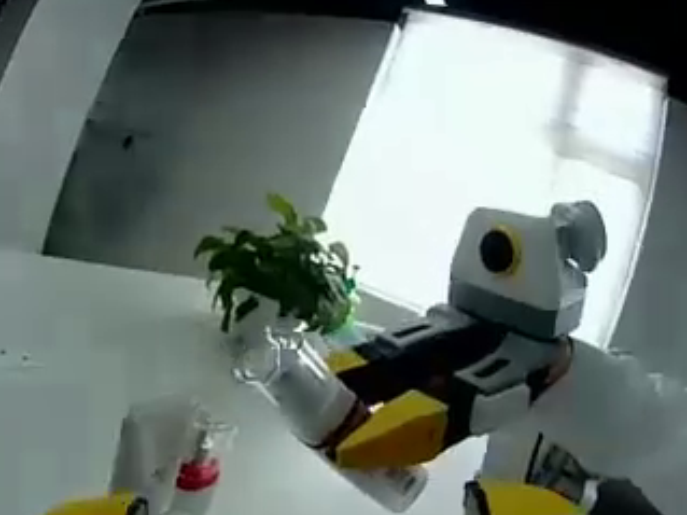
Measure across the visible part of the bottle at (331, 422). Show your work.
Actual size ≈ 2.6 cm
Edge pixels: (308, 446), (356, 398)
Apparent size = sqrt((356 - 308)^2 + (446 - 398)^2) = 68 px
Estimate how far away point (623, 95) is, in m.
2.04
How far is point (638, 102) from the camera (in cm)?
200.4
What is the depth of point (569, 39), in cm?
215.2
